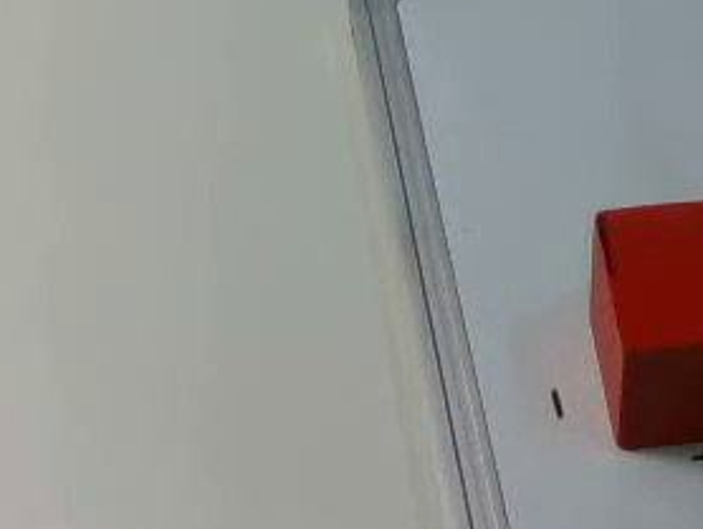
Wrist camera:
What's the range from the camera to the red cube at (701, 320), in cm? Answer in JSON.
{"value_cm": 41.4}
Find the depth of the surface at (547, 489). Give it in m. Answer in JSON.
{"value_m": 0.446}
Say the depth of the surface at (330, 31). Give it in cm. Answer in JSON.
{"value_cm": 58.4}
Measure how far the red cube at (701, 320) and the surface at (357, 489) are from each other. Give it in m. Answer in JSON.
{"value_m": 0.111}
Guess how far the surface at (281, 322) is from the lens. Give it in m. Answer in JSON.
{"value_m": 0.495}
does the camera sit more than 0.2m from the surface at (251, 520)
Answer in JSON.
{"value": true}
